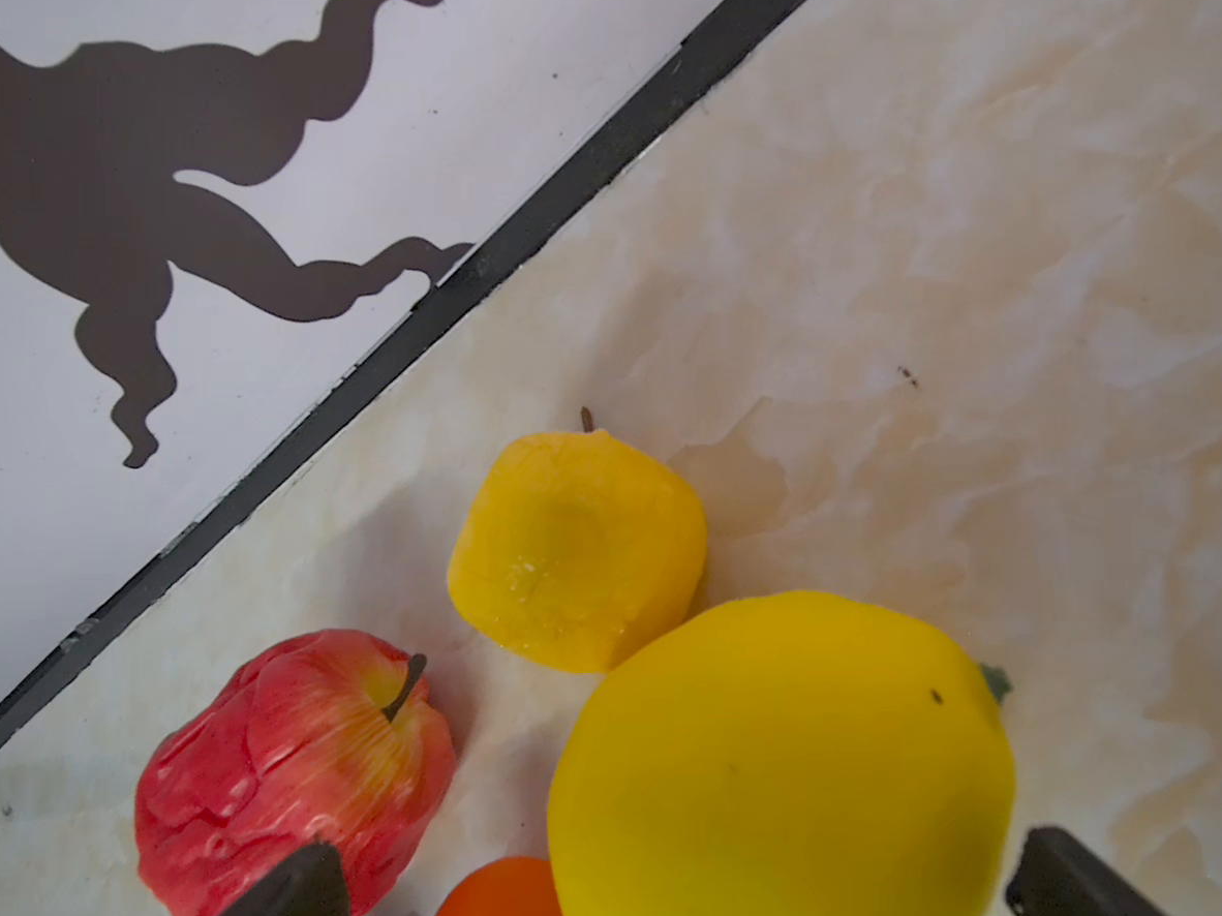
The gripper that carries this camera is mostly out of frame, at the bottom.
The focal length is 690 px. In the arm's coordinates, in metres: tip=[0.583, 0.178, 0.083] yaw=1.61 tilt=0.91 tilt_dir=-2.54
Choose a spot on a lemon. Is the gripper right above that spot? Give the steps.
Lemon: at (777, 830)
Spot straight below the gripper: (715, 867)
Error right in the image: about 0.009 m
Error up in the image: about 0.006 m
Image right, in the arm's axes = (cos(yaw), sin(yaw)) = (cos(1.61), sin(1.61)) = (-0.039, 0.999)
Image up, in the arm's axes = (-sin(yaw), cos(yaw)) = (-0.999, -0.039)
Move = error right * image right + error up * image up = 0.009 * (-0.039, 0.999) + 0.006 * (-0.999, -0.039) = (-0.006, 0.009) m
New position = tip + move = (0.583, 0.178) + (-0.006, 0.009) = (0.577, 0.187) m
Length of the move = sqrt((-0.006)^2 + 0.009^2) = 0.011 m
Lined up (within 0.02 m)? 0.011 < 0.02, so yes
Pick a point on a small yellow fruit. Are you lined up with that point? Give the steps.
Small yellow fruit: at (573, 551)
Spot straight below the gripper: (715, 867)
Error right in the image: about -0.036 m
Error up in the image: about 0.047 m
Image right, in the arm's axes = (cos(yaw), sin(yaw)) = (cos(1.61), sin(1.61)) = (-0.039, 0.999)
Image up, in the arm's axes = (-sin(yaw), cos(yaw)) = (-0.999, -0.039)
Move = error right * image right + error up * image up = -0.036 * (-0.039, 0.999) + 0.047 * (-0.999, -0.039) = (-0.046, -0.038) m
New position = tip + move = (0.583, 0.178) + (-0.046, -0.038) = (0.537, 0.140) m
Length of the move = sqrt((-0.046)^2 + (-0.038)^2) = 0.060 m
Lined up (within 0.02 m)? 0.060 >= 0.02, so no
